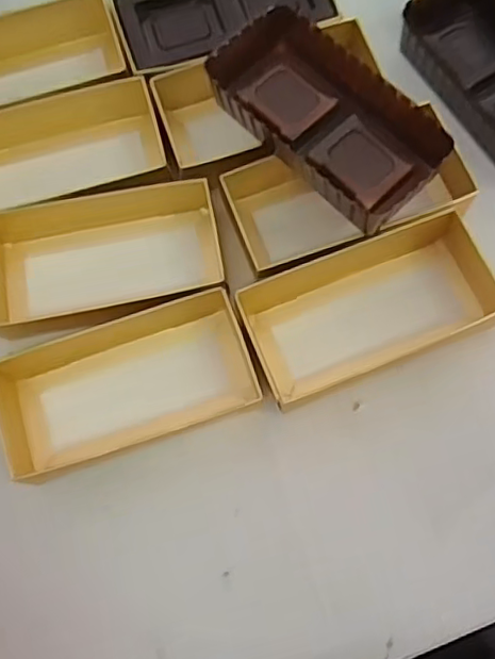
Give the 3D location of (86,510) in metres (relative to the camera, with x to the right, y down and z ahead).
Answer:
(-0.076, 0.086, 0.314)

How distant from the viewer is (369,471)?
31.1cm

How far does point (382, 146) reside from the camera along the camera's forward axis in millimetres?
311

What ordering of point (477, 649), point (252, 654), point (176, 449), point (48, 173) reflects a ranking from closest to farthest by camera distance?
point (252, 654) → point (176, 449) → point (48, 173) → point (477, 649)

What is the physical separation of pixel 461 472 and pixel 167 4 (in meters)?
0.28

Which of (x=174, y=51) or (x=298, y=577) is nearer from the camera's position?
(x=298, y=577)

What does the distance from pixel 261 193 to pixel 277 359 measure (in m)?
0.09

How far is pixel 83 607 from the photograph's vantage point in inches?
11.87

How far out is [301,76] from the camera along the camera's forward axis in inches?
12.63

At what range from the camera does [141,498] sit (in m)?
0.32

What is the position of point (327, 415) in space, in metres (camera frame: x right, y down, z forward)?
(0.038, 0.041, 0.314)

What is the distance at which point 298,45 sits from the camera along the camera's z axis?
1.047 ft

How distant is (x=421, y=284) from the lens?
1.080 ft

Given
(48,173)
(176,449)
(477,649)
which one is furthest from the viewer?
(477,649)

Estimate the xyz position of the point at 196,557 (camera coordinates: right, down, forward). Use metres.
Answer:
(-0.023, 0.104, 0.303)

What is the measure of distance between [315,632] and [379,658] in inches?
1.16

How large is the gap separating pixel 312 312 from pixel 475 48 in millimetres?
174

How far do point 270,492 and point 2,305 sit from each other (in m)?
0.17

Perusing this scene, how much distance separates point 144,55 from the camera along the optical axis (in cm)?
34.5

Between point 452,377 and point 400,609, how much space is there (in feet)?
0.36

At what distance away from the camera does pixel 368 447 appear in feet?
1.03

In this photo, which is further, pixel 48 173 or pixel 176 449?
pixel 48 173

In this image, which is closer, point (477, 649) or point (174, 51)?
point (174, 51)
